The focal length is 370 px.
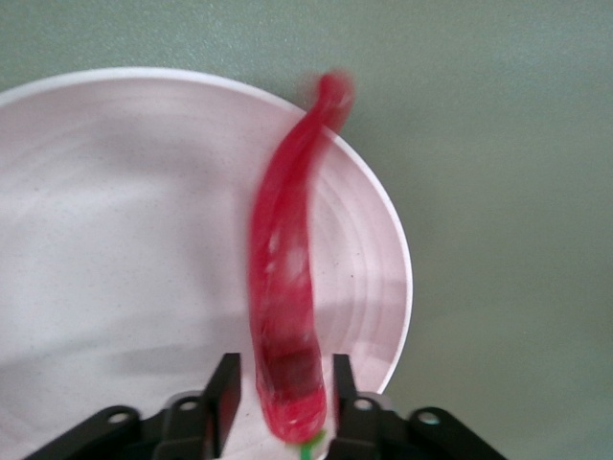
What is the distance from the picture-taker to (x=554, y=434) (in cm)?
28.9

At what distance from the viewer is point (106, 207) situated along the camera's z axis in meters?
0.144

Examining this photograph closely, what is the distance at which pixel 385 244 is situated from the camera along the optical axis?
0.540 feet

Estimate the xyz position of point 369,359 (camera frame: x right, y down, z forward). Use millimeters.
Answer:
(30, 63, 185)

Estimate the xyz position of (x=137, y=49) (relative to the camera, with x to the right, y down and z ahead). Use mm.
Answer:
(-63, -67, 134)

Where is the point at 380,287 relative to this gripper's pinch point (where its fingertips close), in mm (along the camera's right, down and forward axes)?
(44, -38, 10)

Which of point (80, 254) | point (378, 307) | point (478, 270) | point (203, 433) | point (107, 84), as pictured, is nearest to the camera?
point (203, 433)

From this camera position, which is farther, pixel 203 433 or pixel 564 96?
pixel 564 96

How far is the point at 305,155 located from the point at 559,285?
0.194m

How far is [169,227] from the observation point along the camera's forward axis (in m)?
0.152

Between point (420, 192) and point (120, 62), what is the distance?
141mm

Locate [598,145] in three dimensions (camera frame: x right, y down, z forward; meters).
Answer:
(0.164, -0.051, 0.209)

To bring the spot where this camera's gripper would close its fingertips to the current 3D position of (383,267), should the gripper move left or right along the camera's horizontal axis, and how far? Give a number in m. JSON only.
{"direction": "right", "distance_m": 0.044}

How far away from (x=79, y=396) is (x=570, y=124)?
0.913 ft

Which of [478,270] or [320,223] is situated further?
[478,270]

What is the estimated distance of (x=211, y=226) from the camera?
15.6 centimetres

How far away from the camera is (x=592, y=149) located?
0.208m

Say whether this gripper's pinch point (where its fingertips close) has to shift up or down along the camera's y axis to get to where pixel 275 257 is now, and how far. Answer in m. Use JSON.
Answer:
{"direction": "up", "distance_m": 0.052}

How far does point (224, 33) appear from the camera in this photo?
0.140 m

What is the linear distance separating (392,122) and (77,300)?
15.6 cm

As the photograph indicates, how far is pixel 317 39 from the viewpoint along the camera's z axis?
0.490 feet

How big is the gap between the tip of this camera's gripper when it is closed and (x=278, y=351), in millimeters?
11

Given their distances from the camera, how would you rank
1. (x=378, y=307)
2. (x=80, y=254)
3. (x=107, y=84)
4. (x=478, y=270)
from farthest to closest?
(x=478, y=270) → (x=378, y=307) → (x=80, y=254) → (x=107, y=84)

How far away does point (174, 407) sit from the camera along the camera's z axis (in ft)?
0.376

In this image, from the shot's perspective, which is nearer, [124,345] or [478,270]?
[124,345]

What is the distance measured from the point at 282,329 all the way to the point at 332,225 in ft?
0.169

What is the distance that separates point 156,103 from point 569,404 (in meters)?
0.345
